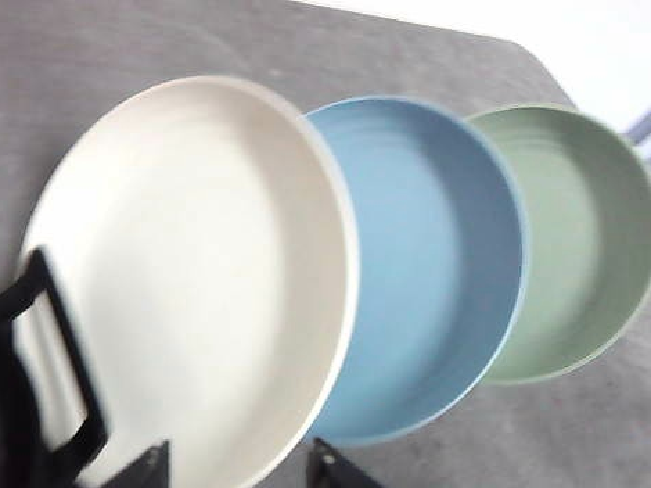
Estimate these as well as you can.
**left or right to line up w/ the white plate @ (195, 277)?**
left

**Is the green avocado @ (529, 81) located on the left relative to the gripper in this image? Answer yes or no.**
I'd need a view that shows the green avocado, and this one doesn't.

